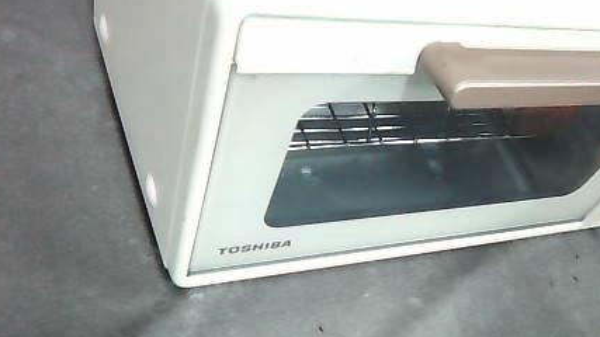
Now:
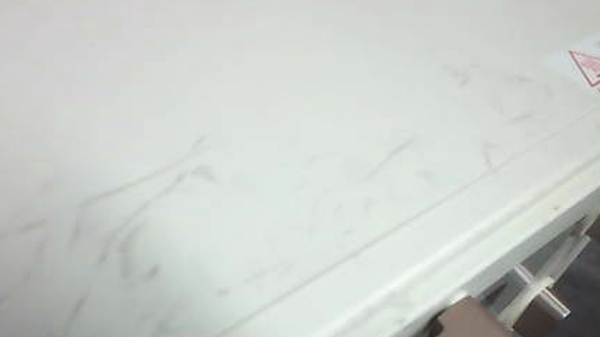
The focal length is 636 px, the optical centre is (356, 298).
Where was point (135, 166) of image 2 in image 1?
out of view
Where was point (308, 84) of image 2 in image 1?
out of view
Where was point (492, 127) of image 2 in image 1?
out of view
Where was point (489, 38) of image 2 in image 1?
out of view
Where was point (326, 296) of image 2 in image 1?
out of view
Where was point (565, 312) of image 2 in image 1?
out of view
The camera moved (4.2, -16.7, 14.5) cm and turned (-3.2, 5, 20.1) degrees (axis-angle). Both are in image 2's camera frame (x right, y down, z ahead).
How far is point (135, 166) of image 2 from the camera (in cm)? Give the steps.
Match in image 1: out of view, so can't triangulate
Depth by eye: about 14.0 cm
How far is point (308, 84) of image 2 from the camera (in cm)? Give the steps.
Match in image 1: out of view, so can't triangulate
Depth by eye: about 16.7 cm
